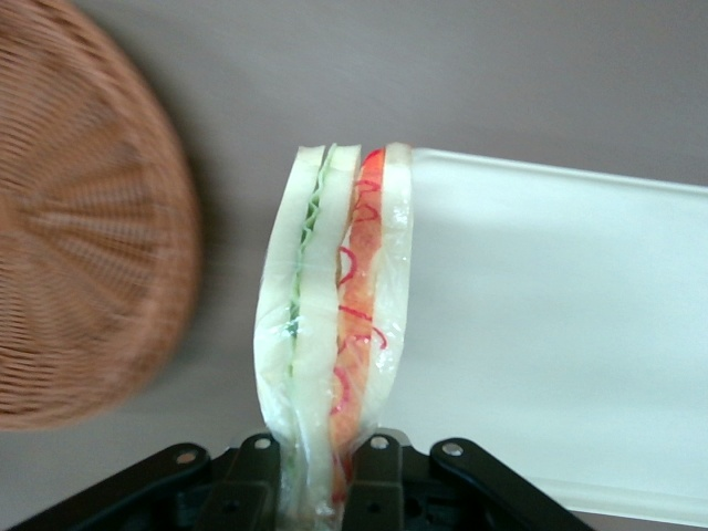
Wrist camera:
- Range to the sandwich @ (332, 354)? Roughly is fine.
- 0.12 m
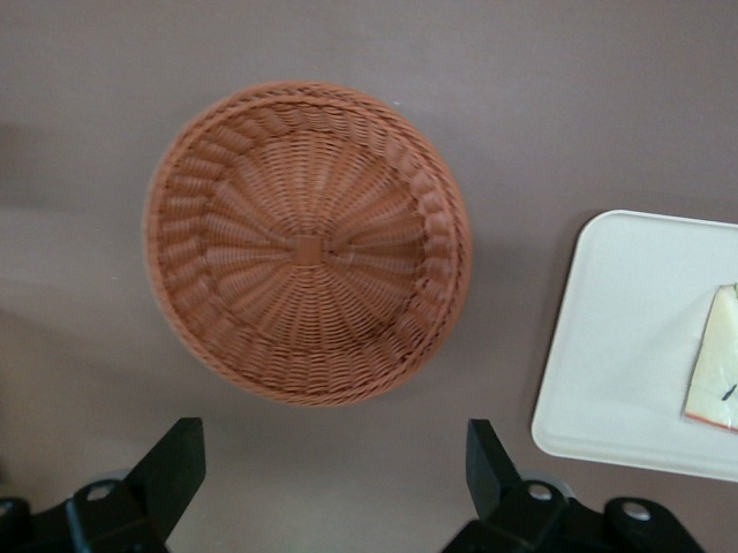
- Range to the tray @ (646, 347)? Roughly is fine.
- 0.45 m
